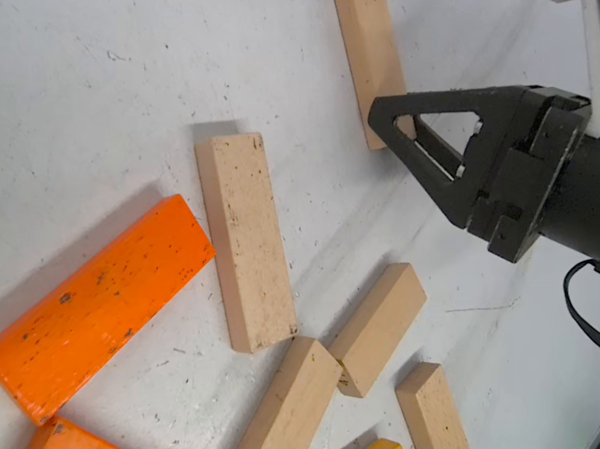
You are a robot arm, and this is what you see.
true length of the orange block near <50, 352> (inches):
3.5
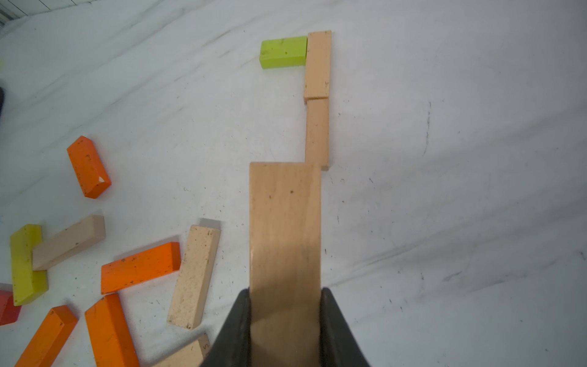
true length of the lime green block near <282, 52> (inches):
2.3
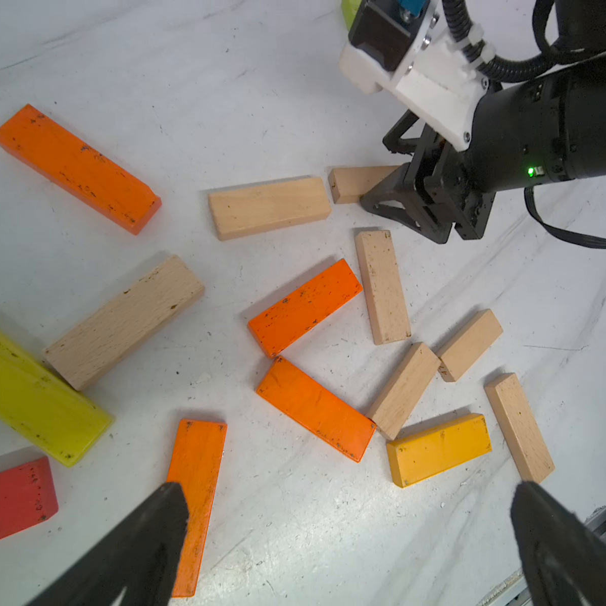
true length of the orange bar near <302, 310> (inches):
3.5
